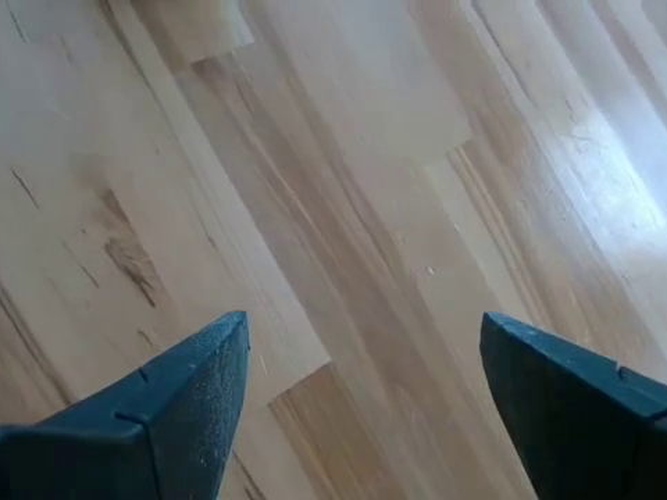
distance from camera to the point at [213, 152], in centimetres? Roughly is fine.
About 19 centimetres
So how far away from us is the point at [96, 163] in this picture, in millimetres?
About 177 millimetres
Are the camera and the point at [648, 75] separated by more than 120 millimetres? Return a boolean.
True
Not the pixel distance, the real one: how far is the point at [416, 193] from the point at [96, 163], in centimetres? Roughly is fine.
About 14 centimetres
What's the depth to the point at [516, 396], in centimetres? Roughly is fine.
About 9 centimetres
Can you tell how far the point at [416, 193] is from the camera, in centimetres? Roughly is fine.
About 22 centimetres
